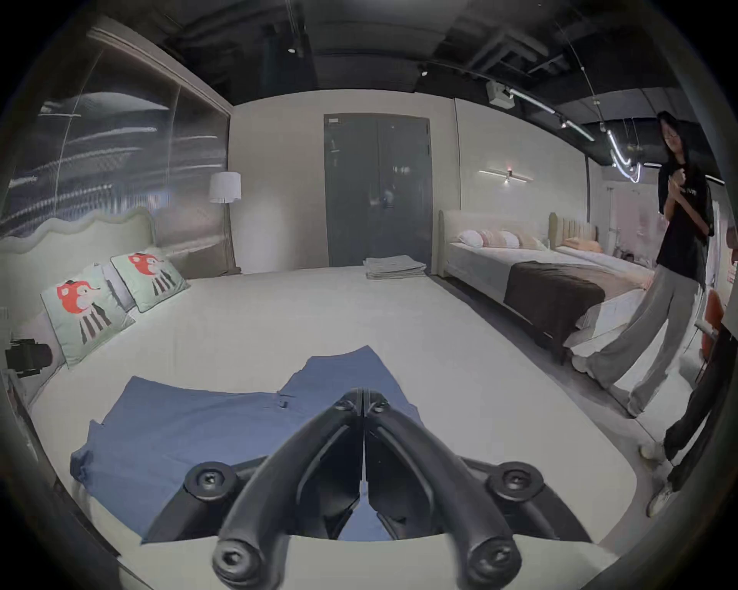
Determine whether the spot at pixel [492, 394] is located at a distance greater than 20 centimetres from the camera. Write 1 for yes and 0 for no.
1

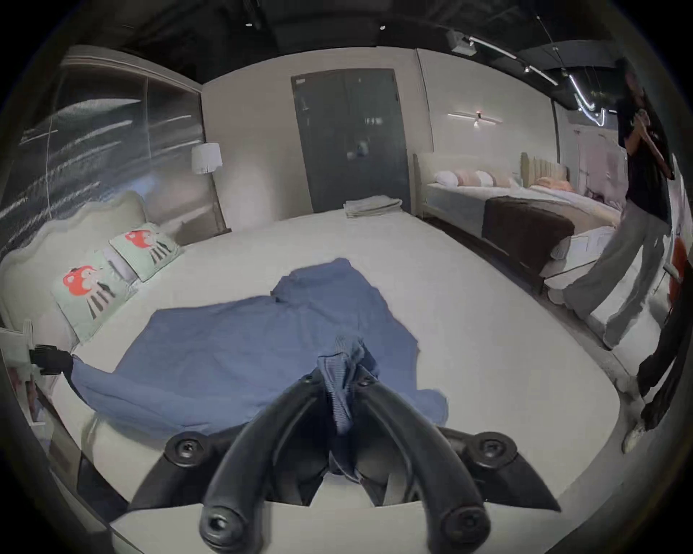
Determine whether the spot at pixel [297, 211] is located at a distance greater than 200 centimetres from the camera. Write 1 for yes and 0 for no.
1

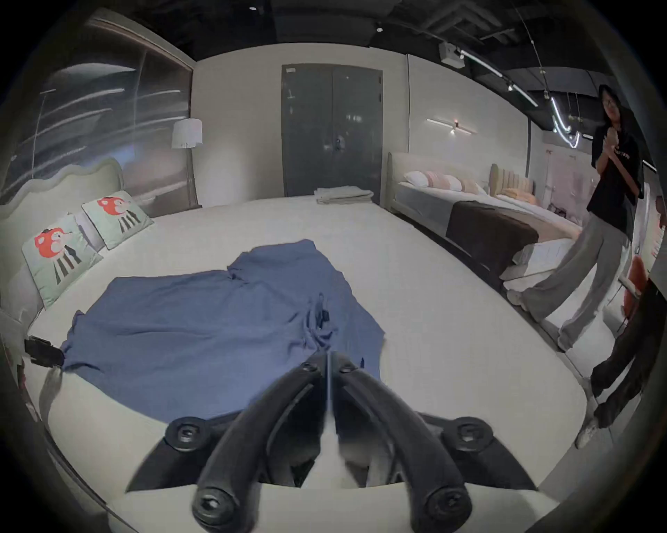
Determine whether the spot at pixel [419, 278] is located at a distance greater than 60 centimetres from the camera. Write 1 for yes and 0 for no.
0

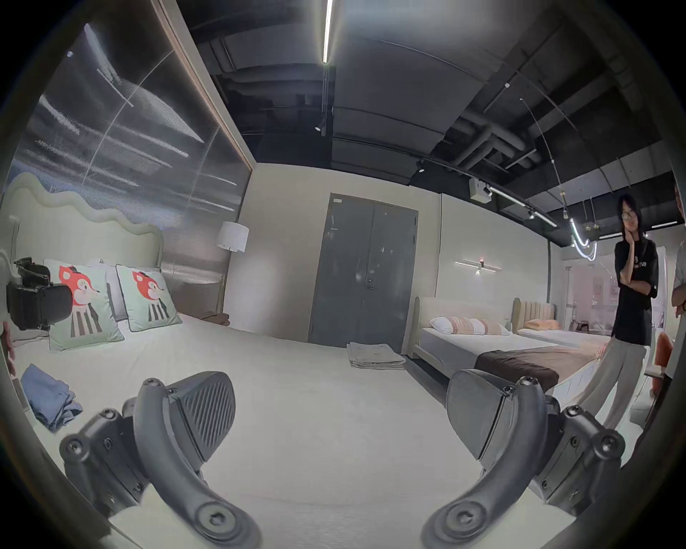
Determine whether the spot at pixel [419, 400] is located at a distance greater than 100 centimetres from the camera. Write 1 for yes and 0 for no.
0

